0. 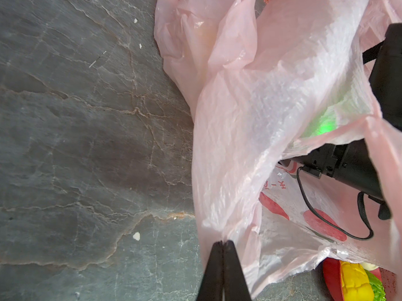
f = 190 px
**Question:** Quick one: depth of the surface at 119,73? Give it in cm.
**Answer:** 19.8 centimeters

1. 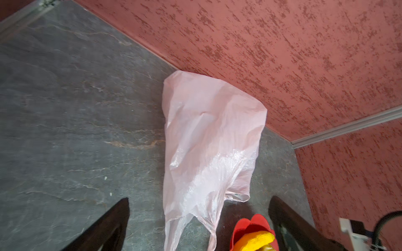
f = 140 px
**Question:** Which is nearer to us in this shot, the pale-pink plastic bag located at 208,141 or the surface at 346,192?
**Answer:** the pale-pink plastic bag located at 208,141

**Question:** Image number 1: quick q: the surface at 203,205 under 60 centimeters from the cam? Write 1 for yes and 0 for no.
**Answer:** 1

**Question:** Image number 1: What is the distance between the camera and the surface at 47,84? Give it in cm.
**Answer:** 26.5 centimeters

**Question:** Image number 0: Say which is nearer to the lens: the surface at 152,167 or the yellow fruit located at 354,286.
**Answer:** the surface at 152,167

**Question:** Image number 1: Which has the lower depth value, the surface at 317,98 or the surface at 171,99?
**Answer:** the surface at 171,99

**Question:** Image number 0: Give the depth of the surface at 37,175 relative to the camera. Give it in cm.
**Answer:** 14.8 centimeters

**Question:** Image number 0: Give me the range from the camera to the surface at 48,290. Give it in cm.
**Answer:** 14.0 centimeters

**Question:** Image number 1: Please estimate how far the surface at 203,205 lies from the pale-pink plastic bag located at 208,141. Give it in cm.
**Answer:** 10.8 centimeters

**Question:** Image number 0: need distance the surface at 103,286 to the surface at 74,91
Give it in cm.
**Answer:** 14.5 centimeters

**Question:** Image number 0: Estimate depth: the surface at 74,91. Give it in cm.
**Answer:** 17.2 centimeters

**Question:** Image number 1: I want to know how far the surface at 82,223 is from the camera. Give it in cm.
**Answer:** 22.4 centimeters

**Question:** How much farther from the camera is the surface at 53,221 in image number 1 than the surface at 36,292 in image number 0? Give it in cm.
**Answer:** 7.1 centimeters

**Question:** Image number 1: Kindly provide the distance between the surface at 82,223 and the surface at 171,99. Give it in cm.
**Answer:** 24.3 centimeters

